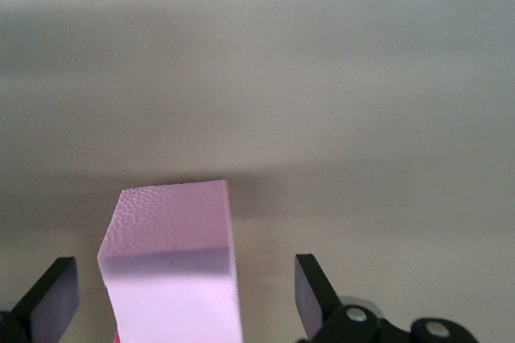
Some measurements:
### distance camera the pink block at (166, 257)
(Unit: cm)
15.3

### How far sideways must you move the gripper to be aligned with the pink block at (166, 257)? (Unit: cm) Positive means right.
-0.8

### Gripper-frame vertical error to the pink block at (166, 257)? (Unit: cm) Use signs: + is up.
0.6

